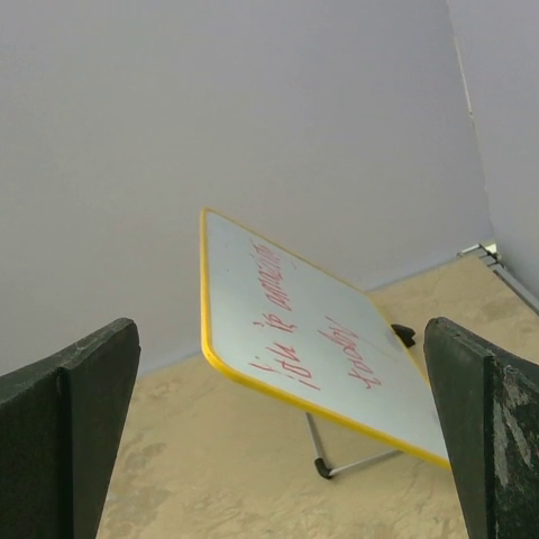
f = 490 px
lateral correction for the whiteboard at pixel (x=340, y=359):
right
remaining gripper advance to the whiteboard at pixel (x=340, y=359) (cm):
13.2
